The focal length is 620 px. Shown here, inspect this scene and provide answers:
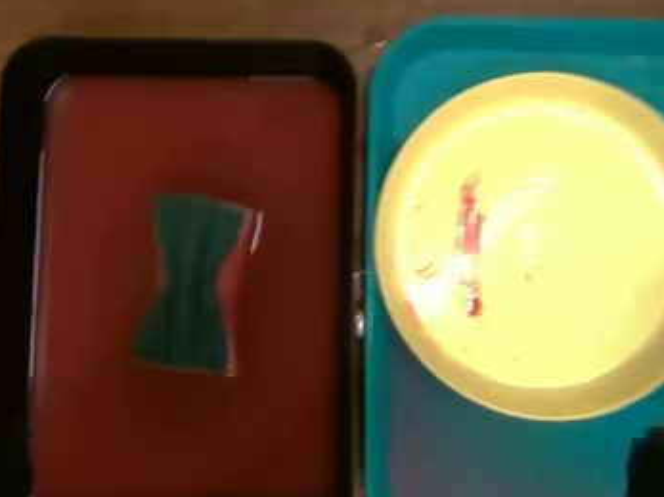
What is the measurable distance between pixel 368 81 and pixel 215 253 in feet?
0.441

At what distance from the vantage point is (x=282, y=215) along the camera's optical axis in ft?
1.154

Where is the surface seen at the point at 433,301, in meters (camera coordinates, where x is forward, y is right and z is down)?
(0.347, 0.056, 0.029)

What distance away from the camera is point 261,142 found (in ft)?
1.164

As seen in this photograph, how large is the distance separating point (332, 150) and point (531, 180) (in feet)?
0.376

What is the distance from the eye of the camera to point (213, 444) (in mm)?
342

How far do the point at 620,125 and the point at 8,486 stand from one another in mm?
345

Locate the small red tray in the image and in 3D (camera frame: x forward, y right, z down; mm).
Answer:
[100,442], at (341, -127, 106)

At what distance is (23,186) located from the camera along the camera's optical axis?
338mm

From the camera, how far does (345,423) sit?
0.339 meters

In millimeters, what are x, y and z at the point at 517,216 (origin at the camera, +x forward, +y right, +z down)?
(351, 105, -18)

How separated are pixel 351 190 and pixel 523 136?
0.103 meters

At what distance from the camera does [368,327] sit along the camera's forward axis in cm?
33.9

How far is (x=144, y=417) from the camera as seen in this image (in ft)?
1.125

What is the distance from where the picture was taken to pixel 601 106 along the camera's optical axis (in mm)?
342

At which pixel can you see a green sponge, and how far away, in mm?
(192,285), 325 mm
